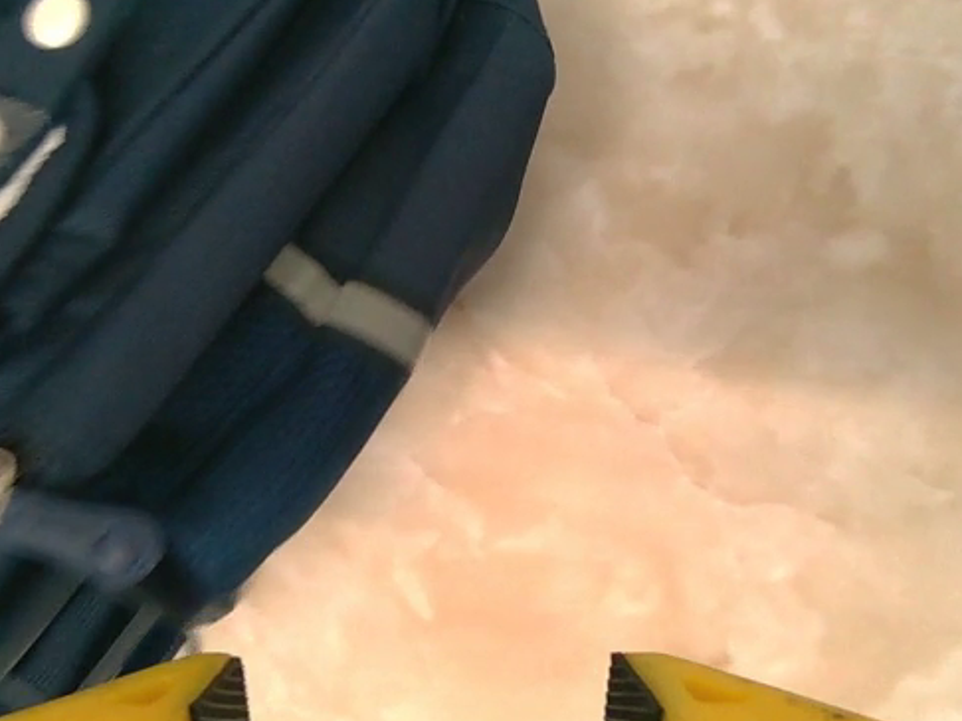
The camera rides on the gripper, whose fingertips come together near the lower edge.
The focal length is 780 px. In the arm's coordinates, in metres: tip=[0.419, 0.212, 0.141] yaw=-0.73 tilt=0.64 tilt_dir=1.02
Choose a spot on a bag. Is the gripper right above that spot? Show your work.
Bag: at (149, 252)
Going straight down, the gripper lands at: (488, 602)
Gap right in the image ≈ -0.064 m
Gap up in the image ≈ 0.078 m
Image right, in the arm's axes = (cos(yaw), sin(yaw)) = (cos(-0.73), sin(-0.73)) = (0.745, -0.667)
Image up, in the arm's axes = (-sin(yaw), cos(yaw)) = (0.667, 0.745)
Move = gap right * image right + gap up * image up = -0.064 * (0.745, -0.667) + 0.078 * (0.667, 0.745) = (0.004, 0.101) m
Goal = tip + move = (0.419, 0.212) + (0.004, 0.101) = (0.423, 0.313) m
Distance to move = sqrt(0.004^2 + 0.101^2) = 0.101 m
Lined up (within 0.02 m)? 0.101 >= 0.02, so no
